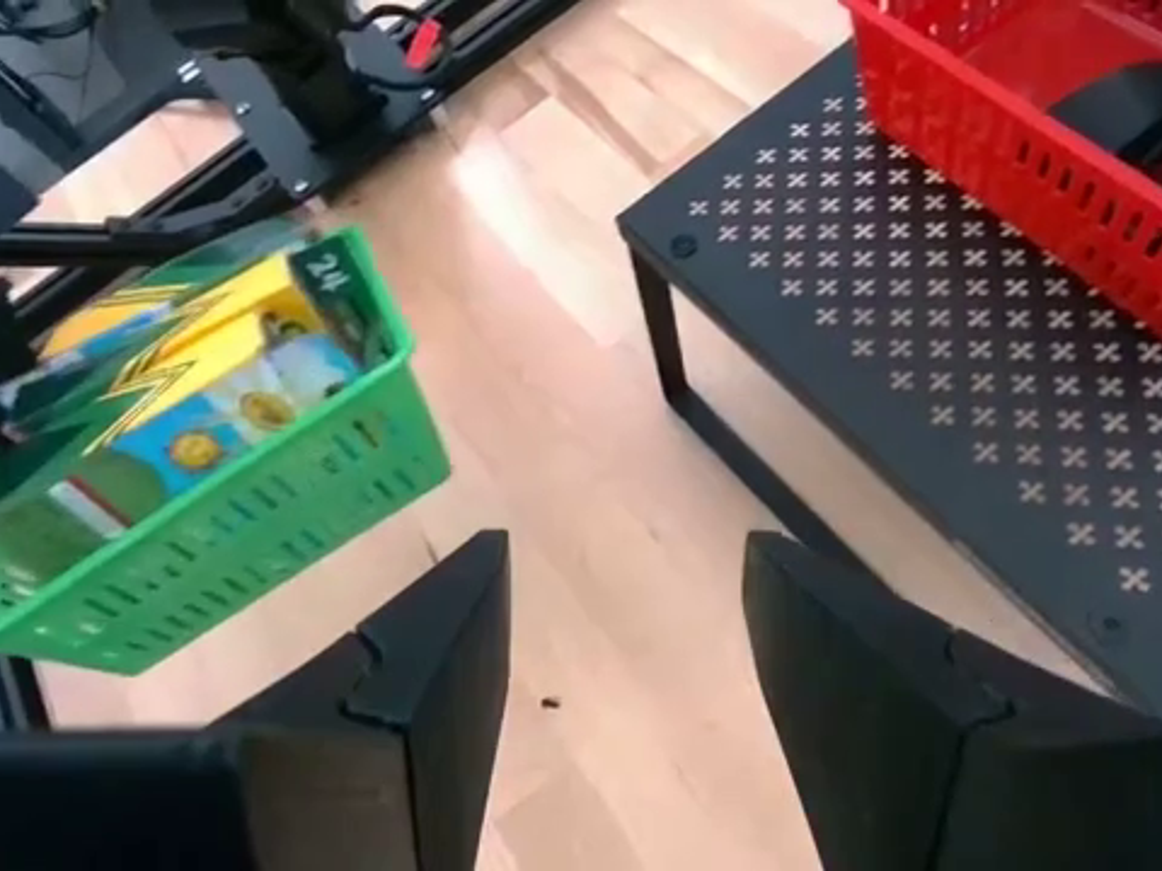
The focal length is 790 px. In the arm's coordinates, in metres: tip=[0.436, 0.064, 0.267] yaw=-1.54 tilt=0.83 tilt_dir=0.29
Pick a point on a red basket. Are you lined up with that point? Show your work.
Red basket: at (1107, 228)
Going straight down, the gripper lands at: (759, 726)
Offset right in the image ≈ 0.113 m
Offset up in the image ≈ 0.108 m
Image right, in the arm's axes = (cos(yaw), sin(yaw)) = (cos(-1.54), sin(-1.54)) = (0.031, -1.000)
Image up, in the arm's axes = (-sin(yaw), cos(yaw)) = (1.000, 0.031)
Move = offset right * image right + offset up * image up = 0.113 * (0.031, -1.000) + 0.108 * (1.000, 0.031) = (0.112, -0.110) m
Goal = tip + move = (0.436, 0.064) + (0.112, -0.110) = (0.548, -0.046) m
Distance to move = sqrt(0.112^2 + (-0.110)^2) = 0.157 m
Lined up (within 0.02 m)? 0.157 >= 0.02, so no
